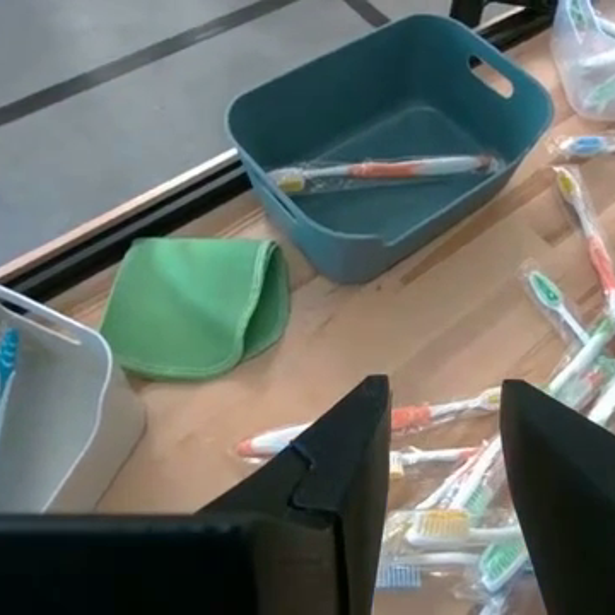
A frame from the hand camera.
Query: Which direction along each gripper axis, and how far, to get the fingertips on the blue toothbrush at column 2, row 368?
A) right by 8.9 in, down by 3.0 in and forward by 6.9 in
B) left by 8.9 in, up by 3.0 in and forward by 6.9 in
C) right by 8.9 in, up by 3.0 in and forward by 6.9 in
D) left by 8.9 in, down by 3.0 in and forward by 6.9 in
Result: D
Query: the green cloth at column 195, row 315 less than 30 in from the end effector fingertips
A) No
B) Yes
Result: B
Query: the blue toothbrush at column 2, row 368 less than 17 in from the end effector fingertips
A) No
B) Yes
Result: B
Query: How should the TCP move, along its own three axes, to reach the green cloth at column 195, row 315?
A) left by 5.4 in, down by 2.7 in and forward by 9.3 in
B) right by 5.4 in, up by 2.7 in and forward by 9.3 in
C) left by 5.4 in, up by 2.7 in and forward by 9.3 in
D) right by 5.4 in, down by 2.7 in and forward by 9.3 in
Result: A
